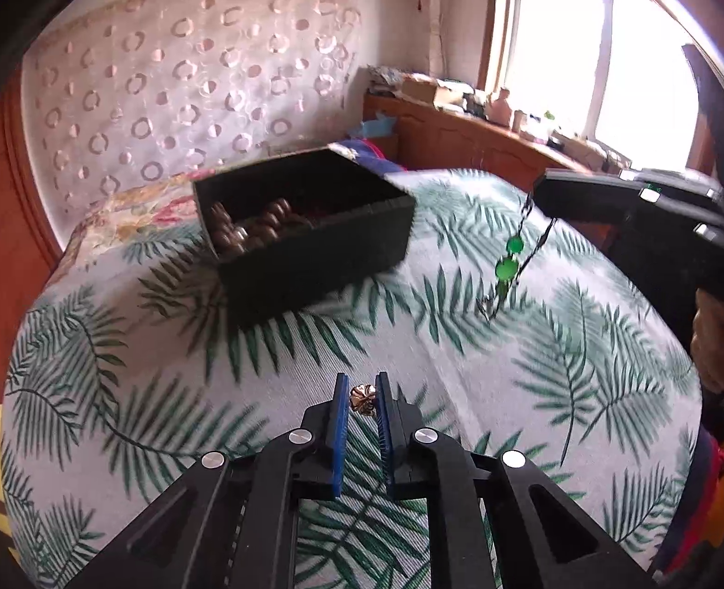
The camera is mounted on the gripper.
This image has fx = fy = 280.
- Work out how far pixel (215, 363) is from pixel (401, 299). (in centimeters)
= 12.4
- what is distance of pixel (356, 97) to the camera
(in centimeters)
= 178.5
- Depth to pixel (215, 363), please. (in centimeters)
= 14.5
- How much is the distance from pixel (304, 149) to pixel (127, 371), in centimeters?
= 210.5
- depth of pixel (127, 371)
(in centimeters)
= 13.1
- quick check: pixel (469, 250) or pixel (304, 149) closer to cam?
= pixel (469, 250)
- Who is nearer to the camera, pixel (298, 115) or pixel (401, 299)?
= pixel (401, 299)
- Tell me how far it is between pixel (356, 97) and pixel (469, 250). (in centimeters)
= 213.0
